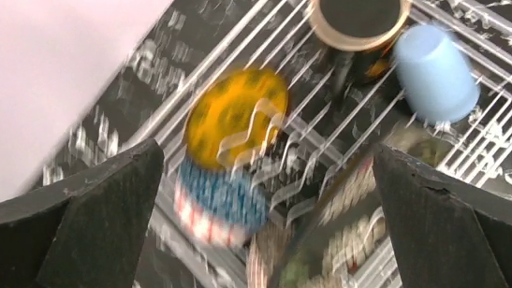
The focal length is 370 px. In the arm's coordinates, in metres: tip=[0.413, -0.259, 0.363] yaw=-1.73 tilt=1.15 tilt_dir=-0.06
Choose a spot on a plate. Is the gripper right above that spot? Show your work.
Plate: pixel (236, 119)
Spot straight below the gripper: (327, 187)
Gap right in the image ~ -0.103 m
Gap up in the image ~ 0.079 m
Image right, in the arm's axes = (cos(yaw), sin(yaw)) = (cos(-1.73), sin(-1.73)) = (-0.159, -0.987)
Image up, in the arm's axes = (-sin(yaw), cos(yaw)) = (0.987, -0.159)
Move = gap right * image right + gap up * image up = -0.103 * (-0.159, -0.987) + 0.079 * (0.987, -0.159) = (0.094, 0.089) m
Goal = tip + move = (0.413, -0.259) + (0.094, 0.089) = (0.507, -0.170) m
Distance to move = sqrt(0.094**2 + 0.089**2) = 0.129 m
Lined up (within 0.02 m)? 0.129 >= 0.02, so no
